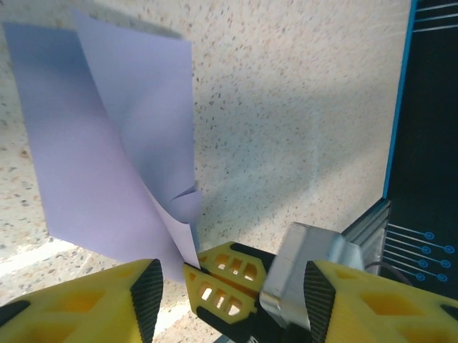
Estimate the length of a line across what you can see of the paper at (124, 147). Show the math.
Real size: about 9.8 cm
Edge pixels: (32, 154), (192, 142)
Size in the image = sqrt((192 - 32)^2 + (154 - 142)^2) = 160 px
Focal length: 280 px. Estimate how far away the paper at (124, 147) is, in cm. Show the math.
Depth = focal length * real size / size in the image = 280 * 9.8 / 160 = 17.1 cm
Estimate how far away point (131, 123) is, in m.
0.171
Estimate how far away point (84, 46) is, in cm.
14.4
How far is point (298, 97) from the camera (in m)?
0.295
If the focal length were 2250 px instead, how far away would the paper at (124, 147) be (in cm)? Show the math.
Depth = focal length * real size / size in the image = 2250 * 9.8 / 160 = 137.8 cm
